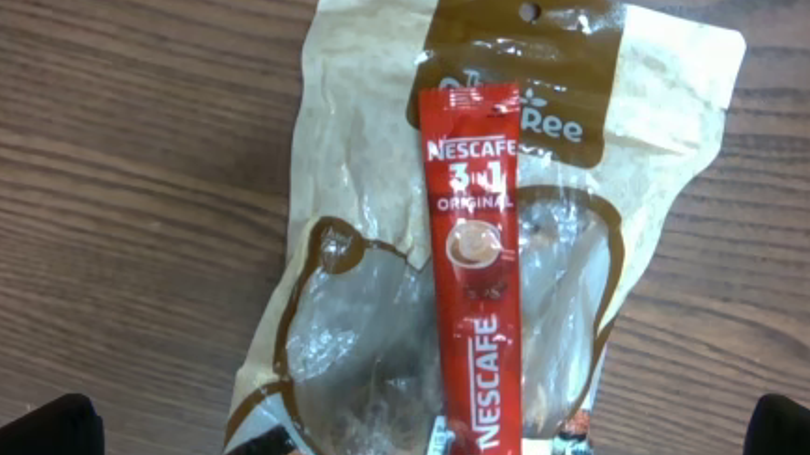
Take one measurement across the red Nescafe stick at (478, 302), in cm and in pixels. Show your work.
True span ≈ 2.7 cm
Endpoints: (438, 304), (518, 301)
Apparent span = √((518 - 438)² + (304 - 301)²) = 80 px
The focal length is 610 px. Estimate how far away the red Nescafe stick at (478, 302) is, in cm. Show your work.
Distance = focal length · true span / apparent span = 610 · 2.7 / 80 = 20.6 cm
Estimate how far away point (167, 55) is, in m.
0.235
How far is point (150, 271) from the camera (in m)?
0.249
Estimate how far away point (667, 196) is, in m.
0.225
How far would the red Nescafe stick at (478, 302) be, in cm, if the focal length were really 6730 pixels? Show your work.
Distance = focal length · true span / apparent span = 6730 · 2.7 / 80 = 227.1 cm
